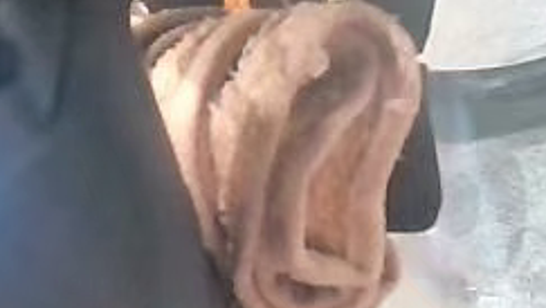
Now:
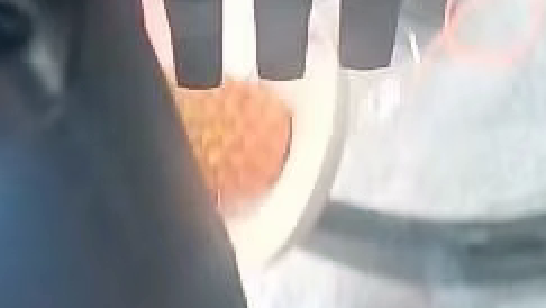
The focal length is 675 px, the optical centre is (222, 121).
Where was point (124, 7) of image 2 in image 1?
on the gripper
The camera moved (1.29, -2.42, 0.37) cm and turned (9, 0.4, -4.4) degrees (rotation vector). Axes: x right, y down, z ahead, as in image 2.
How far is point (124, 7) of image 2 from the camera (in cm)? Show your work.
Same point in image 1: it moves with the camera, so can't triangulate
Estimated depth ~ 6.1 cm
